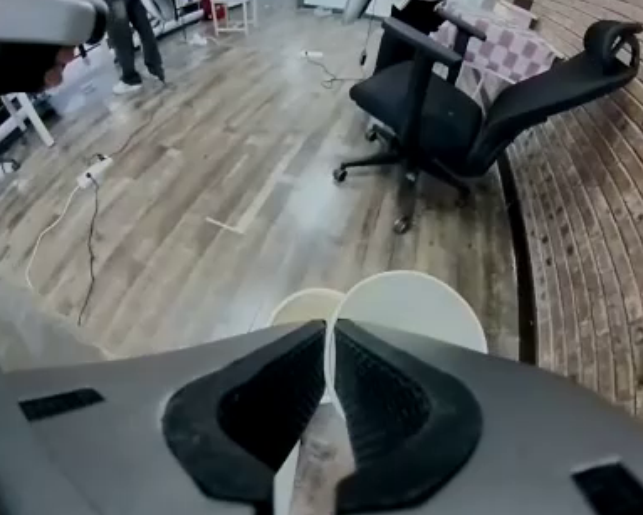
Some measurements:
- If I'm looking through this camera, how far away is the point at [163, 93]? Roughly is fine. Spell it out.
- one hundred forty-seven centimetres
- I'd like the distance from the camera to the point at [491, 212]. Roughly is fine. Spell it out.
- one hundred fifteen centimetres
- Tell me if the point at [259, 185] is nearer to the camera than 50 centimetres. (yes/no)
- no
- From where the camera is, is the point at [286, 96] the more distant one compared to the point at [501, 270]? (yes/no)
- yes
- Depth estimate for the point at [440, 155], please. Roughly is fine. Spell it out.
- seventy-nine centimetres
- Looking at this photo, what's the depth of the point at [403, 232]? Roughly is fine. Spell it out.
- one hundred seven centimetres
